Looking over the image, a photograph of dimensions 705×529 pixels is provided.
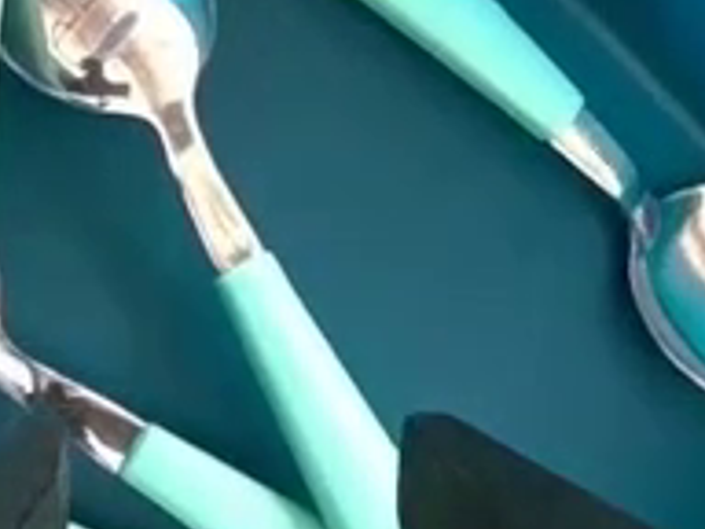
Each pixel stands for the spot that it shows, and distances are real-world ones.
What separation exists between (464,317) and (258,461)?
47 mm

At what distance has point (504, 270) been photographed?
0.229m

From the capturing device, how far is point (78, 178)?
196 millimetres

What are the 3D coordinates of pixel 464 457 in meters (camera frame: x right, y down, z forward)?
(0.008, 0.015, 0.099)

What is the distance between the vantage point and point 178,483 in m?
0.192

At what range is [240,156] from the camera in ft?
0.679

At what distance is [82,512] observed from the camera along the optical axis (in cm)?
19.7

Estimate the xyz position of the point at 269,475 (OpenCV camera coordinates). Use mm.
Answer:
(-15, 37, 210)

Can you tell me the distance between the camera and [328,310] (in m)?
0.215

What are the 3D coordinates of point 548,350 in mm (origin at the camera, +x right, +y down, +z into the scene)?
(35, 16, 233)

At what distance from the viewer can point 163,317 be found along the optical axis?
0.664 feet

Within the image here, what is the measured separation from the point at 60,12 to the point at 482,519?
4.73 inches

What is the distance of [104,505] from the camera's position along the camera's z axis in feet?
0.649

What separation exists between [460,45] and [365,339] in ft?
0.176

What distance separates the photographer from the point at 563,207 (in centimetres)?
23.3

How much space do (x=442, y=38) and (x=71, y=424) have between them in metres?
0.090
